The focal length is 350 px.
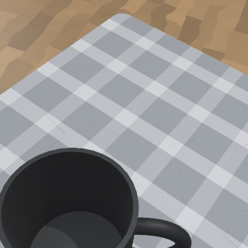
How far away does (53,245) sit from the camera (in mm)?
259

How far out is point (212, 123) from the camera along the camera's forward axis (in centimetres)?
34.9

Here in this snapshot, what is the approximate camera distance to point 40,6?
459 millimetres

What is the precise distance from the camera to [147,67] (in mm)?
395

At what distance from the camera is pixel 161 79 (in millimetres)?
385

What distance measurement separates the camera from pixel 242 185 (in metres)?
0.305

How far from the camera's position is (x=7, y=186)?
0.647ft

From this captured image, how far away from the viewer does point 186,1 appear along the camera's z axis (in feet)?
1.595

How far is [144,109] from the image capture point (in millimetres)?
356
